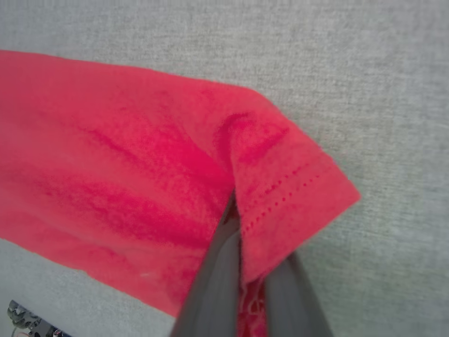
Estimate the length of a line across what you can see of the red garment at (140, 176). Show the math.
Actual size ≈ 13.4 cm
Edge pixels: (119, 289), (160, 72)
Apparent size = √((160 - 119)² + (289 - 72)²) = 221 px
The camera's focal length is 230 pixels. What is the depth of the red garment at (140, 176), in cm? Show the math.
Depth = focal length · actual size / apparent size = 230 · 13.4 / 221 = 13.9 cm
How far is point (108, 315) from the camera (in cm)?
15.9
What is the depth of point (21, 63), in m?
0.155
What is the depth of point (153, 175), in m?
0.129
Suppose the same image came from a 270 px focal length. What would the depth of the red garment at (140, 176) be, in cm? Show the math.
Depth = focal length · actual size / apparent size = 270 · 13.4 / 221 = 16.4 cm
